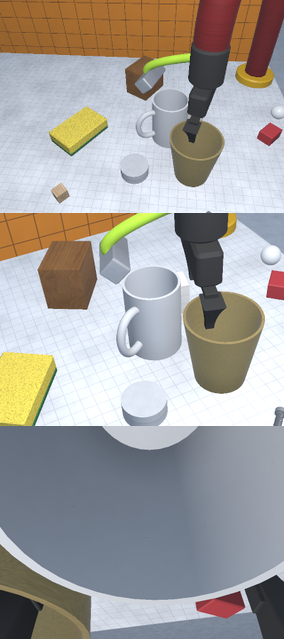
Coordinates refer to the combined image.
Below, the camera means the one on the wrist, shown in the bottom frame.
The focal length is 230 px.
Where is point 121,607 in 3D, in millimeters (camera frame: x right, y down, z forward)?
(-24, 88, 269)

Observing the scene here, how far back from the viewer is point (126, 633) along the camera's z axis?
2574mm

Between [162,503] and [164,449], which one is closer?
[162,503]

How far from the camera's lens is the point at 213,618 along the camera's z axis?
2255 mm

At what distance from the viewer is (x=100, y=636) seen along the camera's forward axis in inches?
103.94

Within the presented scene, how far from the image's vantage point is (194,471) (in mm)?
98

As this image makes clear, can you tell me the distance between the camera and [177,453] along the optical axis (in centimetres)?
11.6

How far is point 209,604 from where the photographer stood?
21.3cm

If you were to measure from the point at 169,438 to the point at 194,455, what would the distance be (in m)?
0.024

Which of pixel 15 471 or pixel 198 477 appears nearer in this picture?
pixel 15 471

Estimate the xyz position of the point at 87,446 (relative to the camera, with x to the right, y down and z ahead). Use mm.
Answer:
(-23, -36, 95)

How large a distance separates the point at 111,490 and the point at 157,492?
20 millimetres

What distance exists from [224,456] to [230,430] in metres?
0.010

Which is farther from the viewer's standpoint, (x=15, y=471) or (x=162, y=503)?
(x=162, y=503)

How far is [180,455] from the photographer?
113 mm

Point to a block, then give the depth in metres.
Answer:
(222, 605), 0.214 metres

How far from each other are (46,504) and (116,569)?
2.7cm

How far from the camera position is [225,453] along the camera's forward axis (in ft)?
0.281
